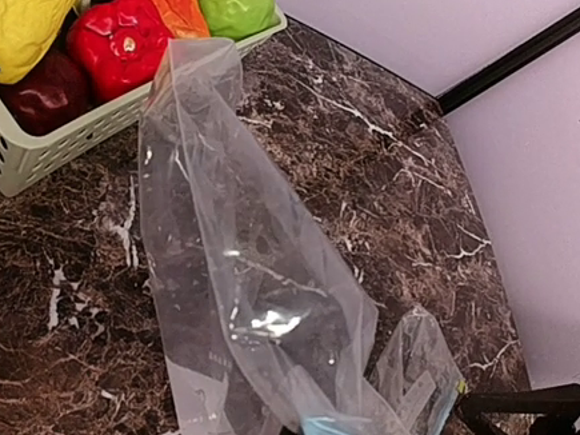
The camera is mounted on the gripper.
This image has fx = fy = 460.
Query: Camera-to-point at <466, 291> range?
1. 38.8 centimeters
2. 59.9 centimeters
3. 25.1 centimeters
Result: 2. 59.9 centimeters
Query: From the camera, how far is the point at <60, 252>?
1. 50.0 centimeters
2. 26.5 centimeters
3. 14.0 centimeters
4. 94.6 centimeters
Result: 2. 26.5 centimeters
Query: Given 40 centimeters, is the point at <544, 74> nearer the camera than that?
1. Yes
2. No
Result: 2. No
Query: How far away does the point at <326, 62> sit from the point where this was shot?
1. 59.3 centimeters
2. 7.3 centimeters
3. 14.6 centimeters
4. 29.4 centimeters
Result: 1. 59.3 centimeters
Query: Which has more distance from the camera: the point at <22, 78> or the point at <394, 403>?
1. the point at <22, 78>
2. the point at <394, 403>
Result: 2. the point at <394, 403>
